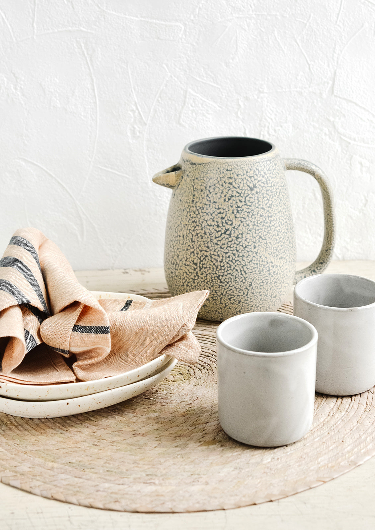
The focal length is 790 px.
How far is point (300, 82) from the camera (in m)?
1.000
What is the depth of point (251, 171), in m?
0.808
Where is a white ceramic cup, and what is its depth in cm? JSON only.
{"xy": [266, 378], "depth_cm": 63.4}
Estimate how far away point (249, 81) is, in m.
0.991
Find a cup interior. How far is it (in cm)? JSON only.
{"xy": [265, 333], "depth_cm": 69.9}
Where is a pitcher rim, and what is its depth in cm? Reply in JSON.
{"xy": [229, 158], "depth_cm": 80.6}
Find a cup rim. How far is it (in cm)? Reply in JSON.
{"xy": [268, 353], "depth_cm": 62.8}
